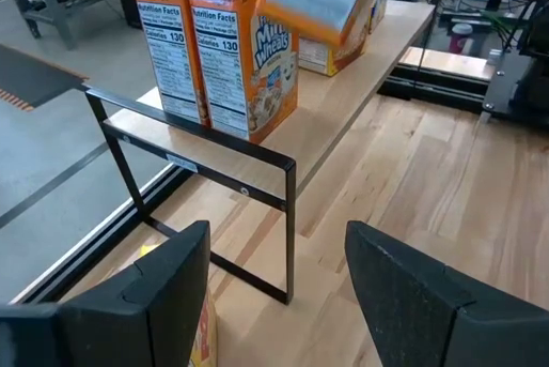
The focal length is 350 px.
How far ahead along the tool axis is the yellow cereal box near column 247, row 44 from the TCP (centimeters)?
14.0cm along the approach axis.

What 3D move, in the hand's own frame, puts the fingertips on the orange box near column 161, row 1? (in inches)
Using the gripper's own axes, the move from the fingertips to the orange box near column 161, row 1 is 2.7in to the left, 3.4in up and 5.9in forward.

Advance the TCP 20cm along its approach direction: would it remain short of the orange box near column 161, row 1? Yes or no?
No

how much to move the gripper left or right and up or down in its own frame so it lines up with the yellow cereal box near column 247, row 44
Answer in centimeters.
The sideways and vertical offset from the gripper's axis to the yellow cereal box near column 247, row 44 is 1.3cm to the left and 6.0cm up.

